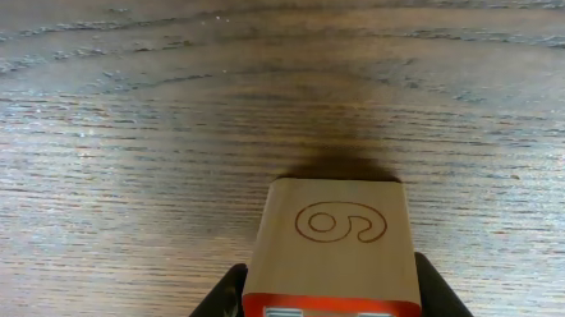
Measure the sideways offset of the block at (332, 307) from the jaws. 0.004 m to the right.
